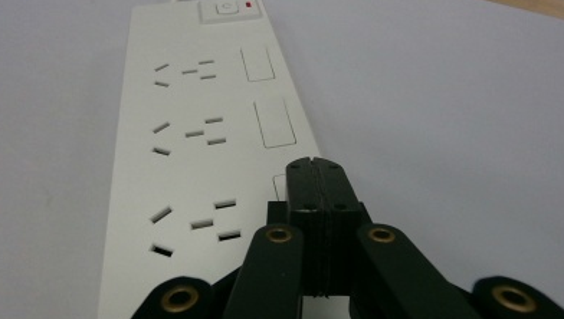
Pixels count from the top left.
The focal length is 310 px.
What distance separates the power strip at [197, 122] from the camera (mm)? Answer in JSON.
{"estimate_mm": 140}

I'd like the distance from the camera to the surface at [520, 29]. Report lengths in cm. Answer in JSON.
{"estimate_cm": 23.4}

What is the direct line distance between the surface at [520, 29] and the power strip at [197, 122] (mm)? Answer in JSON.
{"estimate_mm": 250}

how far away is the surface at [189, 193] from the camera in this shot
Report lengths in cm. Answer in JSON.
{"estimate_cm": 11.9}

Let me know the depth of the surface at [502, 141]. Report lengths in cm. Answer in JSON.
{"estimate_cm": 16.6}

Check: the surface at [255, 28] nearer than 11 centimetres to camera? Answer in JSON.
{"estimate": false}

